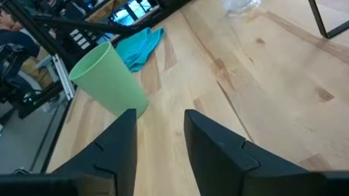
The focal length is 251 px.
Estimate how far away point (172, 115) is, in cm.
37.4
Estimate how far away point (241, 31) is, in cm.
42.4
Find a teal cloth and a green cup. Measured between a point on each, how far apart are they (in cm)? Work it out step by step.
Teal cloth: at (138, 47), depth ≈ 63.7 cm
Green cup: at (110, 81), depth ≈ 38.2 cm
Difference in the image plane ≈ 9.1 cm
Depth difference = 63.7 - 38.2 = 25.5 cm
Straight-line distance = √(difference in the image plane² + depth difference²) = √(9.1² + 25.5²) = 27.1 cm
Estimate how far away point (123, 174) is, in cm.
6.4
